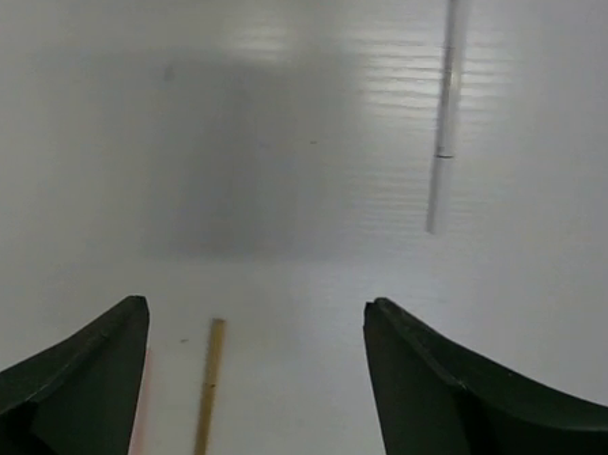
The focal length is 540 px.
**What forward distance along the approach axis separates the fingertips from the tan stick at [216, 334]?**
The tan stick at [216, 334] is 6.9 centimeters ahead.

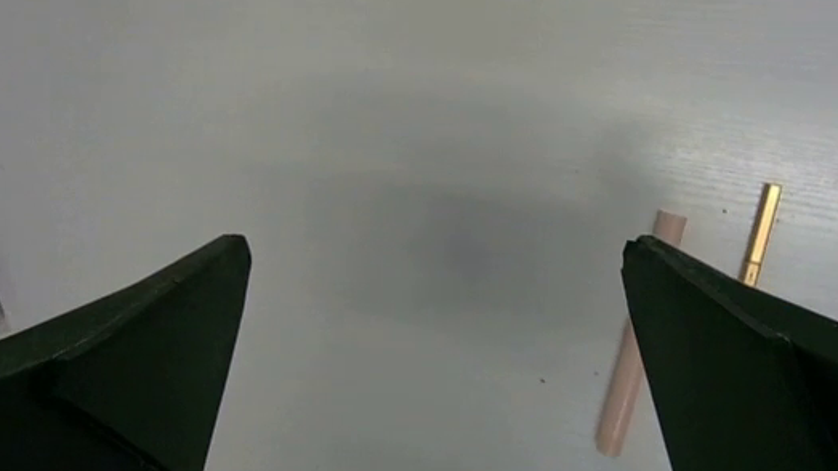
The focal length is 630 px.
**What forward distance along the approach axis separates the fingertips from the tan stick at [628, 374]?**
The tan stick at [628, 374] is 4.8 centimeters ahead.

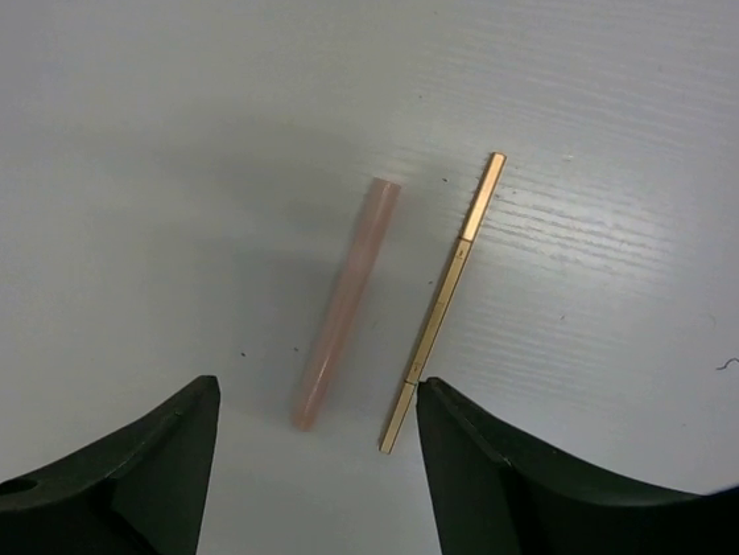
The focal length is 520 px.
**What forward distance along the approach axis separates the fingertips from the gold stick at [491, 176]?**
The gold stick at [491, 176] is 11.4 centimeters ahead.

